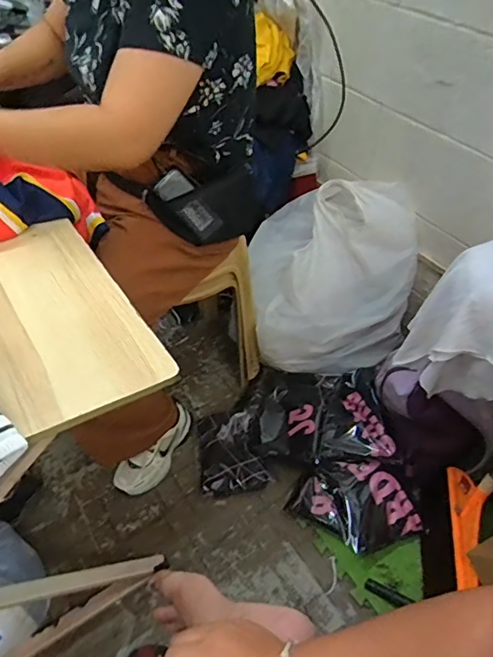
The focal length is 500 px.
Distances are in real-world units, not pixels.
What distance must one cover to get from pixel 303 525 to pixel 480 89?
3.190 feet

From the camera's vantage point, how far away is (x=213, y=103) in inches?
30.70

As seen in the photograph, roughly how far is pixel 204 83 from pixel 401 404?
2.326 ft

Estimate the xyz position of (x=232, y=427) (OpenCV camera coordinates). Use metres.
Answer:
(-0.034, 0.245, 1.235)

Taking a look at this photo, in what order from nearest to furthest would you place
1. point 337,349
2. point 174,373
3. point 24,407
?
point 24,407, point 174,373, point 337,349

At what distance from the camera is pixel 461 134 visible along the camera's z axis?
3.616 feet

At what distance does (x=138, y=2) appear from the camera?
2.012 ft

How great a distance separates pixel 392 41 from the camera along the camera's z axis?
3.739 feet

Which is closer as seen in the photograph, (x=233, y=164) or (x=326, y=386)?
(x=233, y=164)

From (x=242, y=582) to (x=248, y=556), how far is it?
55 mm

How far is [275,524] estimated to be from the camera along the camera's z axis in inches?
43.74

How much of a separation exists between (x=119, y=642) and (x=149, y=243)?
745 mm

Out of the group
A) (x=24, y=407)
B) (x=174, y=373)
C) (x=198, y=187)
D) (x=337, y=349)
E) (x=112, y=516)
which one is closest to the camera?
(x=24, y=407)

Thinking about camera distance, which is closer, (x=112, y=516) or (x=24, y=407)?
(x=24, y=407)

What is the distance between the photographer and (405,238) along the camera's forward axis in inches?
49.92

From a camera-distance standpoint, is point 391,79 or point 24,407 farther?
point 391,79

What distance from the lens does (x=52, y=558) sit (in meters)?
1.053

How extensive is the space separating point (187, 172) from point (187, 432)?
0.677 meters

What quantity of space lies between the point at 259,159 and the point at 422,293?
1.920 ft

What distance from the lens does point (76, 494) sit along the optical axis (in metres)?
1.151

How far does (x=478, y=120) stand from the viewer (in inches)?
40.84

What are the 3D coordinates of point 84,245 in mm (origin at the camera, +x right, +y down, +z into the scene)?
(-242, -124, 742)

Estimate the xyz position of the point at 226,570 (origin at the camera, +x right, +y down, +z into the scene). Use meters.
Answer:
(-0.041, 0.505, 1.042)
